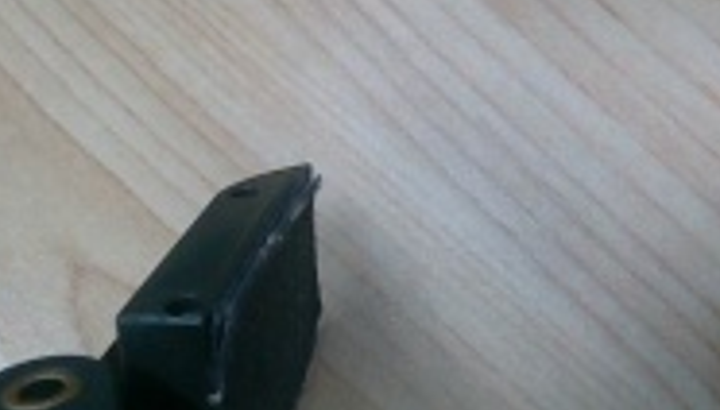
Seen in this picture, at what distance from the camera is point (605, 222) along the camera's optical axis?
112mm

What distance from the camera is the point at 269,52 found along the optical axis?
133 millimetres

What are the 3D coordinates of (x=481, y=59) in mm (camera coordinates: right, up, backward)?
(19, 22, -128)

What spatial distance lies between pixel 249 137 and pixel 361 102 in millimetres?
17

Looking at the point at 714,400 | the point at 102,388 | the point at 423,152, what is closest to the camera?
the point at 102,388

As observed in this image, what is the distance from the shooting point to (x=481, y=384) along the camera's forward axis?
10.3 centimetres

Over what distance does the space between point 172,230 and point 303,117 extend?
0.081 ft

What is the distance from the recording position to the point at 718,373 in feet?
0.329

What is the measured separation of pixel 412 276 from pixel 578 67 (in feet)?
0.139

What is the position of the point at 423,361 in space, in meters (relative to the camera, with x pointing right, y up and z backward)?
(0.008, -0.020, -0.105)

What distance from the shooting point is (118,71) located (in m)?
0.134

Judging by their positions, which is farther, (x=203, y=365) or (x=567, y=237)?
(x=567, y=237)

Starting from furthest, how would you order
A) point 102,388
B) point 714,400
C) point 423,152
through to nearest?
point 423,152 > point 714,400 > point 102,388

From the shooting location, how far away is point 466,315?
10.8 cm

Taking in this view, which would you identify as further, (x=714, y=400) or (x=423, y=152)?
(x=423, y=152)

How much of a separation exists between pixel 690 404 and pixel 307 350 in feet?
0.153

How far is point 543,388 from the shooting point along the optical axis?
0.335 ft

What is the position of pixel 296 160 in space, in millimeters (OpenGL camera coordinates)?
(-9, 6, -123)

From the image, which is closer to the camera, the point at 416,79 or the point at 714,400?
the point at 714,400

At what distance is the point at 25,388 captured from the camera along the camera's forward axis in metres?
0.070

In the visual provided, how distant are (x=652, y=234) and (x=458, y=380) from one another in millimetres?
33

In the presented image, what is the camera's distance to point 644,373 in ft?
0.332
